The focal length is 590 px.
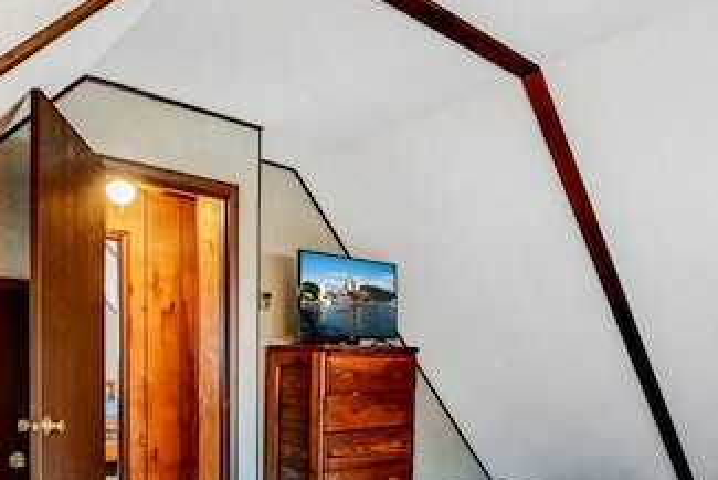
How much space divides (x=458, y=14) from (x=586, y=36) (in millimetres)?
537

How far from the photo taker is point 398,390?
146 inches

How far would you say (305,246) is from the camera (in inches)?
169

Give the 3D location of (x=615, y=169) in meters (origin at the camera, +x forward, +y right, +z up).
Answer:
(2.98, 1.10, 0.28)

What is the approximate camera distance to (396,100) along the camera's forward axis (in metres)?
3.32

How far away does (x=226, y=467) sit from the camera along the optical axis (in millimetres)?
3231

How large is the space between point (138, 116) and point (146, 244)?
150 cm

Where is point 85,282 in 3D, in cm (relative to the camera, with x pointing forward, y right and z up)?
(247, -124, -19)

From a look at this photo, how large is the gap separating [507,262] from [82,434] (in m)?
2.53

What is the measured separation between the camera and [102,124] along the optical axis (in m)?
3.00

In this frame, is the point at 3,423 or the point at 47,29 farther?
the point at 3,423

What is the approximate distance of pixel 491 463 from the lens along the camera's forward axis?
196 inches

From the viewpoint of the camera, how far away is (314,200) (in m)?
4.43

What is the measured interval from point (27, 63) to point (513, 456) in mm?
4346

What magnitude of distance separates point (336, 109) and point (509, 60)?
0.95 meters

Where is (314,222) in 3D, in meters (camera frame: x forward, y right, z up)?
(4.41, -0.36, 0.11)

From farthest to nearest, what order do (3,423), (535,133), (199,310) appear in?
(199,310) → (535,133) → (3,423)

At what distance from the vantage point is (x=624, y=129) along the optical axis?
2.87m

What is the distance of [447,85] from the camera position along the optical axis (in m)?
3.16

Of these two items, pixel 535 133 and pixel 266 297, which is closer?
pixel 535 133

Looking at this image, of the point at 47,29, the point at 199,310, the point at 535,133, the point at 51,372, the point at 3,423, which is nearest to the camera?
the point at 47,29

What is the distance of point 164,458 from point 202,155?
2.40 metres
